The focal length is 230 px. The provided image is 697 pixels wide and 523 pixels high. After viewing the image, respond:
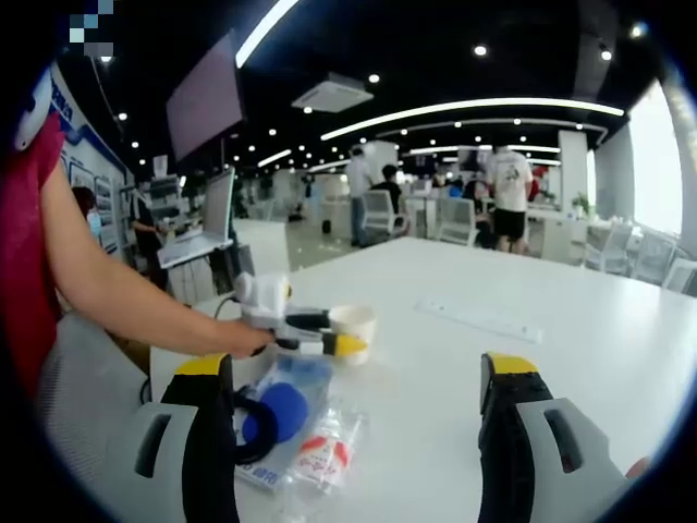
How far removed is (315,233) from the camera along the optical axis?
5.180m

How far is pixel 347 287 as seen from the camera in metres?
0.657

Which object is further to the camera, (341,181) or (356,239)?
(341,181)

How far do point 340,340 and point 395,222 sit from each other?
2896 millimetres

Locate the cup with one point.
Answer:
(355, 319)

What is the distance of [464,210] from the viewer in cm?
228.8

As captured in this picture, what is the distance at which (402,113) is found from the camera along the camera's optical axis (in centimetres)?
380.9

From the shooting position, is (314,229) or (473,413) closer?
(473,413)

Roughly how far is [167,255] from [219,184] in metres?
0.323

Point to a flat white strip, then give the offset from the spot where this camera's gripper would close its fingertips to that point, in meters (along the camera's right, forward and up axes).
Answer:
(479, 319), offset (0.258, 0.301, -0.079)

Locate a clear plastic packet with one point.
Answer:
(300, 436)

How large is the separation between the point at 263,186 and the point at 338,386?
211.98 inches

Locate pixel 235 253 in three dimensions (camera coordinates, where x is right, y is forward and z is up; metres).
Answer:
(-0.485, 0.866, 0.014)

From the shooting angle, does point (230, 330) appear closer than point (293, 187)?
Yes

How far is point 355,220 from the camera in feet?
11.827

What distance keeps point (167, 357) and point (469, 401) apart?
21.44 inches

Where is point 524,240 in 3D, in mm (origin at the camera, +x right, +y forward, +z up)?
(1886, 2045, 182)

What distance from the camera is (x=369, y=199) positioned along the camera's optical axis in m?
3.090

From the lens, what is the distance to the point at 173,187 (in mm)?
3467

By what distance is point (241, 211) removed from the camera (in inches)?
182.88
